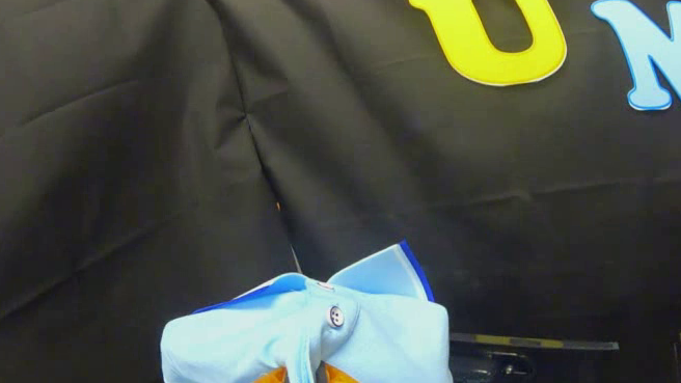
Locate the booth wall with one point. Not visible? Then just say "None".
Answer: (54, 209)
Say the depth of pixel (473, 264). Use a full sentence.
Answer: As far as I can tell, pixel (473, 264) is 79.5 cm from the camera.
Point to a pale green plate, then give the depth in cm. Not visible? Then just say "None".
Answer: None
